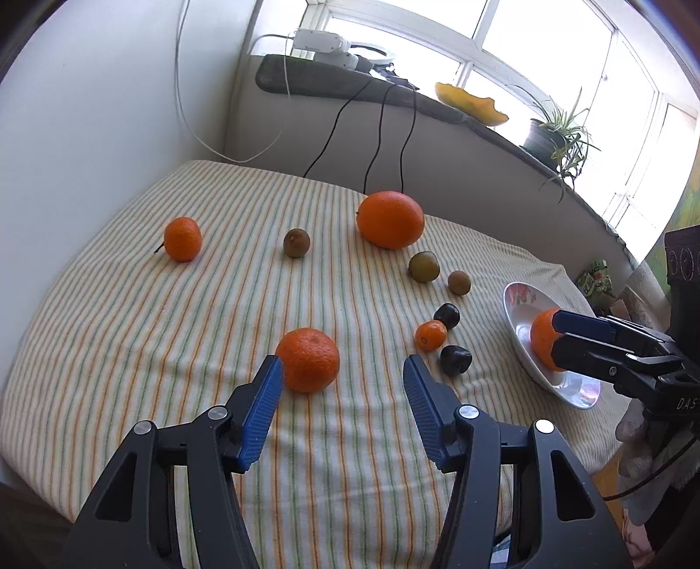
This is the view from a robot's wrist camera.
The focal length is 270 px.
which farther the windowsill vs the table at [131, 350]: the windowsill
farther object (the potted plant | the green plum): the potted plant
breadth of the green plum: 0.034 m
the tiny mandarin z distance from camera: 0.195 m
